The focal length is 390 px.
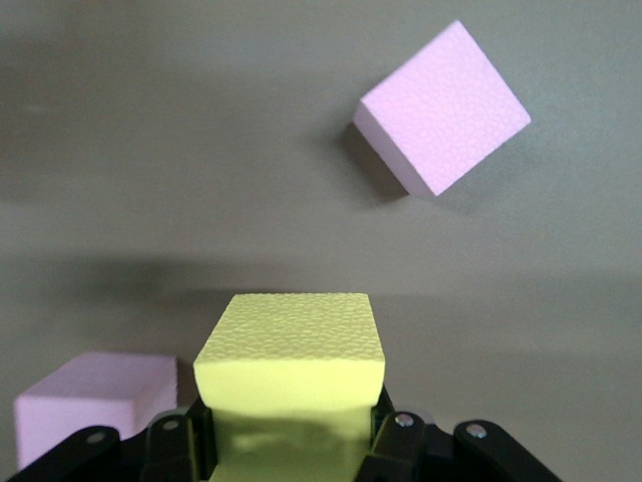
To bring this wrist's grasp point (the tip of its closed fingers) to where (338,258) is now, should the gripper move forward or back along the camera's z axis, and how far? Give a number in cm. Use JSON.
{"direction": "forward", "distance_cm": 9.3}

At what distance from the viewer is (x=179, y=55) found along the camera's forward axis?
0.243 meters

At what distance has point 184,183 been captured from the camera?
0.252m

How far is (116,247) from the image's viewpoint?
25.7 centimetres

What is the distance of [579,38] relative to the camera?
0.240m

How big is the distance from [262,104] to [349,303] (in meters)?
0.149

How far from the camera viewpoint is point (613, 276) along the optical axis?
0.256 m

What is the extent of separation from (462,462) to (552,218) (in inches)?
7.94

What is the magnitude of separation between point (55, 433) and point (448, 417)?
24.1cm

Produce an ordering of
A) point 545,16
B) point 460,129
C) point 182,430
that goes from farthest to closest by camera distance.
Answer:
point 545,16, point 460,129, point 182,430

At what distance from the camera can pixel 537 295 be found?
0.847 feet

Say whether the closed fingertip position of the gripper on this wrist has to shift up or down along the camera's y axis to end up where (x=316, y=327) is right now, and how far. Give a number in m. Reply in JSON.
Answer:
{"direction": "up", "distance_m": 0.029}

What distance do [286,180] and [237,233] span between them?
4.8cm

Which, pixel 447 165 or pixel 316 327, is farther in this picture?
pixel 447 165

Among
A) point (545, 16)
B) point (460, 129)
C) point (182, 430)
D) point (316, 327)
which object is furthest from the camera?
point (545, 16)

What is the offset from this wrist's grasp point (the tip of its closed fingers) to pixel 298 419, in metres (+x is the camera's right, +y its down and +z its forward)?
(0.003, -0.004, -0.042)

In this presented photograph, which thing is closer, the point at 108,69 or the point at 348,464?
the point at 348,464

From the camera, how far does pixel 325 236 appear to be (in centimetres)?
25.5

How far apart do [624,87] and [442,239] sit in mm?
147

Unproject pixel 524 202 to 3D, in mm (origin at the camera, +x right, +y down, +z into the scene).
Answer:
(131, -26, 251)

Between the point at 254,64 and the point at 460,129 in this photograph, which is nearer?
the point at 460,129

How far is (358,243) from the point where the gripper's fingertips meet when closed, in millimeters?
114

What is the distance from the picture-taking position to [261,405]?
0.396ft

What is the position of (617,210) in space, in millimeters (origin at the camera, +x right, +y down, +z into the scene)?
(192, -21, 251)

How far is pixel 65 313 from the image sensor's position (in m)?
0.263

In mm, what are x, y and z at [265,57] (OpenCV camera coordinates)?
(-36, -116, 243)

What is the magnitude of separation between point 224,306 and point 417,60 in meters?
0.188
